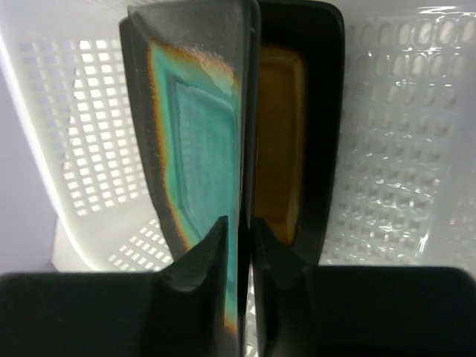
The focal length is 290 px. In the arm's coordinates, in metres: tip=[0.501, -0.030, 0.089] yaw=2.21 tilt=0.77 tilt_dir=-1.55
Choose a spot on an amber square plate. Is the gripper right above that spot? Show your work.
Amber square plate: pixel (279, 149)
Spot straight below the gripper: (310, 174)
Offset right in the image ≈ -0.024 m
Offset up in the image ≈ 0.015 m
Image right, in the arm's axes = (cos(yaw), sin(yaw)) = (cos(2.21), sin(2.21)) = (-0.597, 0.803)
Image up, in the arm's axes = (-sin(yaw), cos(yaw)) = (-0.803, -0.597)
Move = offset right × image right + offset up × image up = -0.024 × (-0.597, 0.803) + 0.015 × (-0.803, -0.597) = (0.002, -0.028) m
New position = tip + move = (0.501, -0.030) + (0.002, -0.028) = (0.503, -0.058) m
Length of the move = √(0.002² + (-0.028)²) = 0.028 m
Lined up (within 0.02 m)? 0.028 ≥ 0.02, so no
